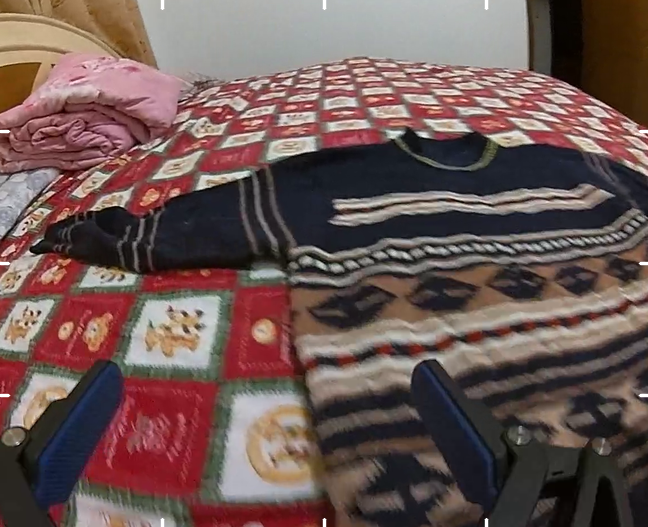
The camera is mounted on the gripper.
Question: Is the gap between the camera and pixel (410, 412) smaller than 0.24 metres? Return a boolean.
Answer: True

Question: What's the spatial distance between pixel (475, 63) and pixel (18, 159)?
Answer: Approx. 2.497 metres.

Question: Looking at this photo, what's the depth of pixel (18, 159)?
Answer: Approx. 0.550 metres.

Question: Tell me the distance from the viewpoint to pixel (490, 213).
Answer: Approx. 0.368 metres.

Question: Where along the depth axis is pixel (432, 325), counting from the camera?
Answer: Approx. 0.244 metres.

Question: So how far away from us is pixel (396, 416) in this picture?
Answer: Approx. 0.180 metres.

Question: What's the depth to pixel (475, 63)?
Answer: Approx. 1.909 metres.

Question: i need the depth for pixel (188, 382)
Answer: Approx. 0.220 metres.

